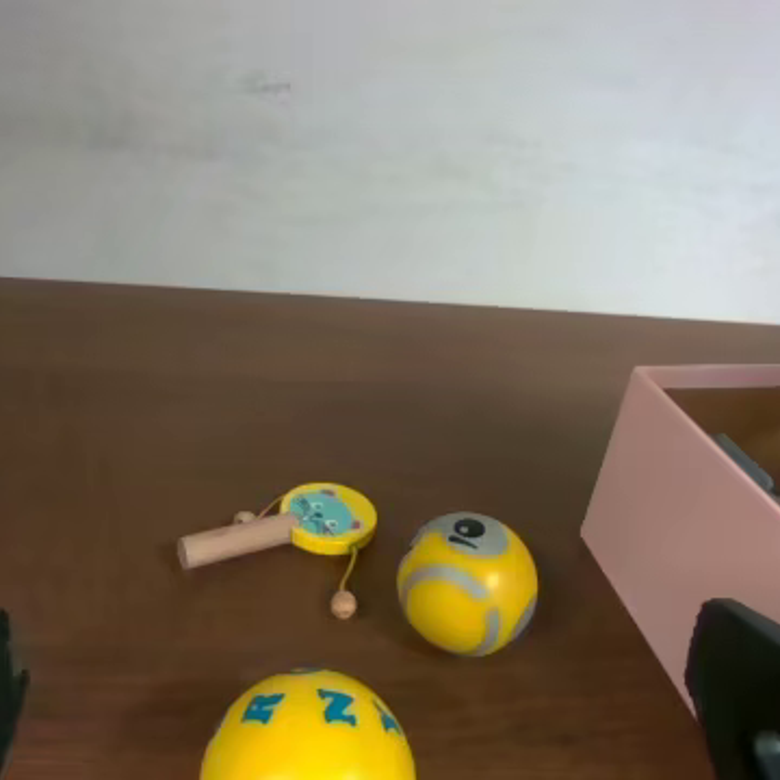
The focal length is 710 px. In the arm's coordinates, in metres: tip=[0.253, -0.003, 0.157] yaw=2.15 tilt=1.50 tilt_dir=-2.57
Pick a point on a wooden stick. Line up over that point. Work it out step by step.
Wooden stick: at (315, 521)
Where the gripper would land: below the image
Offset right in the image ≈ -0.008 m
Offset up in the image ≈ 0.206 m
Image right, in the arm's axes = (cos(yaw), sin(yaw)) = (cos(2.15), sin(2.15)) = (-0.547, 0.837)
Image up, in the arm's axes = (-sin(yaw), cos(yaw)) = (-0.837, -0.547)
Move = offset right × image right + offset up × image up = -0.008 × (-0.547, 0.837) + 0.206 × (-0.837, -0.547) = (-0.168, -0.119) m
Target = tip + move = (0.253, -0.003) + (-0.168, -0.119) = (0.085, -0.122) m
Length of the move = √((-0.168)² + (-0.119)²) = 0.206 m
Lined up before moving (within 0.02 m)? 0.206 ≥ 0.02, so no
